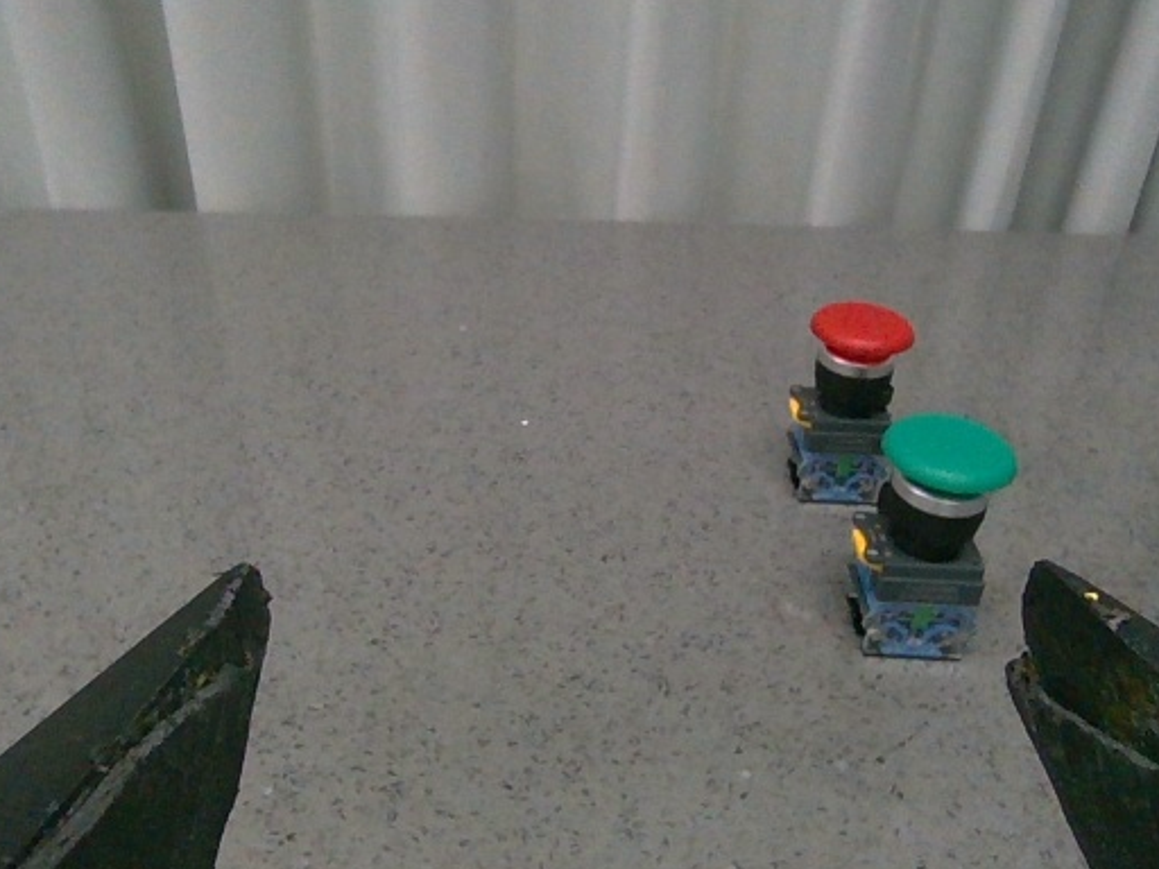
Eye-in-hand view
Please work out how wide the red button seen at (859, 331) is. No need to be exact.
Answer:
4cm
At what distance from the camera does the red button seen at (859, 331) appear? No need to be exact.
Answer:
34cm
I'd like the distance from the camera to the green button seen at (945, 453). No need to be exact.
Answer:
26cm
